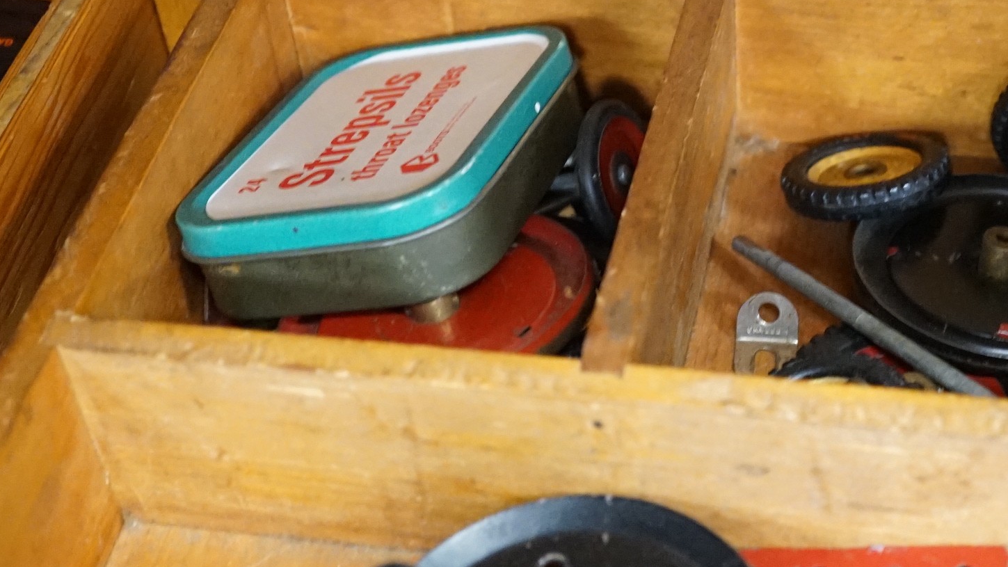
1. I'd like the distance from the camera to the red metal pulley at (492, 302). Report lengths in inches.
16.9
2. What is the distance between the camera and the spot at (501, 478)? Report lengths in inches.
14.8
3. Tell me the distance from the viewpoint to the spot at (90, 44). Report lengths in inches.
17.7
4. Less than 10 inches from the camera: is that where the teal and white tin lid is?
No.
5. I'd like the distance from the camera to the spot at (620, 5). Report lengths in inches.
18.1
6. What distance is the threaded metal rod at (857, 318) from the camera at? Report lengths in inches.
16.4
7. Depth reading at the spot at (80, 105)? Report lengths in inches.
17.6
